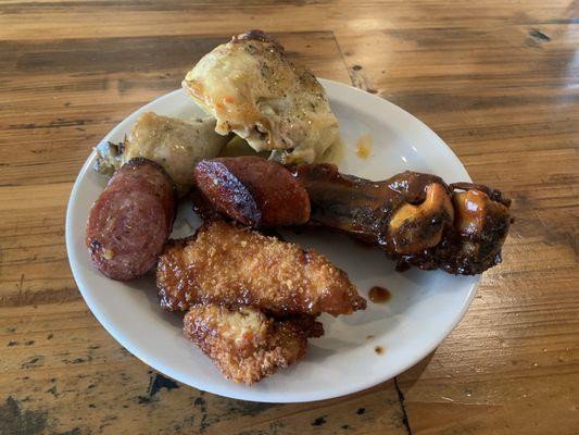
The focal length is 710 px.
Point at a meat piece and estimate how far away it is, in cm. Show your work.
Pixel: (413, 216)
Opposite edges: (296, 177), (504, 238)
Span in the image = sqrt((504 - 296)^2 + (238 - 177)^2) = 217 px
Physical span: about 12.2 cm
Distance from the camera = focal length * physical span / span in the image = 710 * 12.2 / 217 = 39.9 cm
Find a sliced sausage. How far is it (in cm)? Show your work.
Pixel: (131, 220)
Opposite edges: (111, 277), (151, 161)
Span in the image = sqrt((151 - 111)^2 + (277 - 161)^2) = 123 px
Physical span: about 6.7 cm
Distance from the camera = focal length * physical span / span in the image = 710 * 6.7 / 123 = 38.7 cm
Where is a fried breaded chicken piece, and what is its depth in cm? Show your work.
Pixel: (250, 273)
Opposite edges: (159, 262), (365, 301)
Span in the image = sqrt((365 - 159)^2 + (301 - 262)^2) = 210 px
Physical span: about 11.2 cm
Distance from the camera = focal length * physical span / span in the image = 710 * 11.2 / 210 = 37.9 cm
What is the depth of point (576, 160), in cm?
54.0
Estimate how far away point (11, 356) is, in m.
0.391
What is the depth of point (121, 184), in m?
0.391
